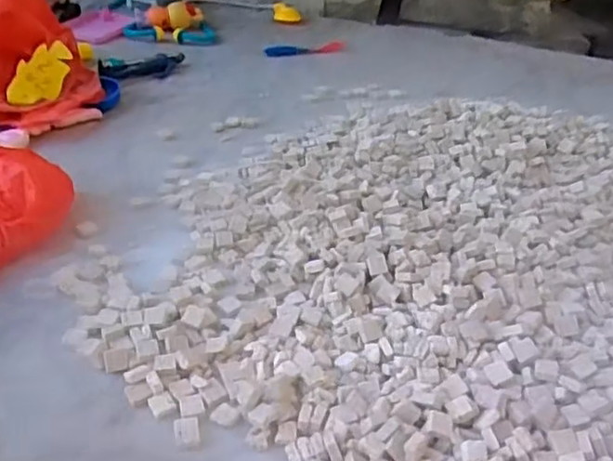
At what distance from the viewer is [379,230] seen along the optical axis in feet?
1.877

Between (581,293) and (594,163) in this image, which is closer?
(581,293)

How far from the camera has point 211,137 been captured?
752 millimetres

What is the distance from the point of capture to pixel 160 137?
74.5 cm

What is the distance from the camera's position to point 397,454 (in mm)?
409

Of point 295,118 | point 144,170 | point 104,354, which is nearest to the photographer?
point 104,354

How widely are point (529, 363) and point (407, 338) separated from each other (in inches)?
3.43

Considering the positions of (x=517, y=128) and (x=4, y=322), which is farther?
(x=517, y=128)

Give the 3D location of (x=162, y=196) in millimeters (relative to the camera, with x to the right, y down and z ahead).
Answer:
(-140, -33, 638)

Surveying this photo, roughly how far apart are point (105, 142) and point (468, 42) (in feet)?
2.135

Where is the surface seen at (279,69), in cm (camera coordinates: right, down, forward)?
(-3.9, -23.0, 93.7)

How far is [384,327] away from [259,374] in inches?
4.11

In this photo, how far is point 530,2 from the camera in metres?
1.173

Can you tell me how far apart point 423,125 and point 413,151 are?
0.147 ft

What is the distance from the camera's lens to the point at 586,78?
3.472 ft

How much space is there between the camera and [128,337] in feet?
1.575

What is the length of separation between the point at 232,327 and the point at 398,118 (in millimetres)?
360

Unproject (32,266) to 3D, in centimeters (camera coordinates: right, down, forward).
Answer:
(-22.8, 3.0, 54.4)

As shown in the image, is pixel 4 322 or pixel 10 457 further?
pixel 4 322

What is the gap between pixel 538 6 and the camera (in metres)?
1.173

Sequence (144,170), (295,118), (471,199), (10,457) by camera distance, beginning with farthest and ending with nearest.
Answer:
(295,118) > (144,170) > (471,199) > (10,457)

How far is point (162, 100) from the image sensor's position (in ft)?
2.793

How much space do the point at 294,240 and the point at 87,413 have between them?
0.221 meters
